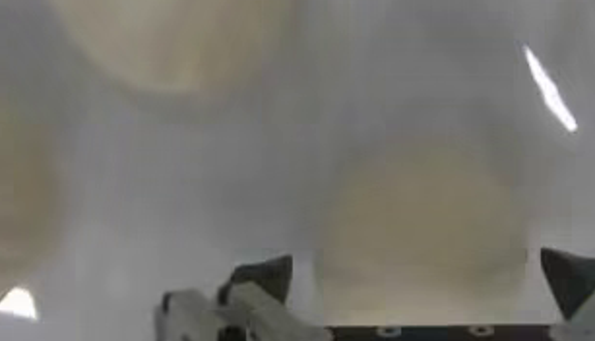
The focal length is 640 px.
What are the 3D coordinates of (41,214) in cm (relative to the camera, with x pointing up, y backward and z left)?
(-1.3, -22.2, 8.1)

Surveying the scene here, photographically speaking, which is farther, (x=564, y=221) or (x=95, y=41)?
(x=564, y=221)

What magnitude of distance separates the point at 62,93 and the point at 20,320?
7.5cm

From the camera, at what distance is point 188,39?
222 millimetres

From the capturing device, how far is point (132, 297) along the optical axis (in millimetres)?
231

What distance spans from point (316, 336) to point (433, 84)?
117mm

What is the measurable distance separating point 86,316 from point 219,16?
0.361 feet

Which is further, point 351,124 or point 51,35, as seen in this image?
point 351,124

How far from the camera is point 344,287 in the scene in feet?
0.85

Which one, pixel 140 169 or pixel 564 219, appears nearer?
pixel 140 169

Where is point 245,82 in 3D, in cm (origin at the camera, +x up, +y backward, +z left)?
(3.1, -22.8, 1.8)

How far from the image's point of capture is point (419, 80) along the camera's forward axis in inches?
9.32

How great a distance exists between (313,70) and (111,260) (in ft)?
0.31

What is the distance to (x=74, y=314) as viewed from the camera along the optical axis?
22.8cm

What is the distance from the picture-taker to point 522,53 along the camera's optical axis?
235mm

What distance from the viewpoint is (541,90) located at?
0.24 m

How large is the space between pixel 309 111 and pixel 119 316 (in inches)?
3.74

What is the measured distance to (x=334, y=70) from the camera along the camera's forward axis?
23.2cm

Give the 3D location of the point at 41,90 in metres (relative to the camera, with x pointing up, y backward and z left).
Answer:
(0.026, -0.216, 0.081)

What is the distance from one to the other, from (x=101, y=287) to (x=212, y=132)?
0.06 meters

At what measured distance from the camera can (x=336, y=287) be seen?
257 millimetres
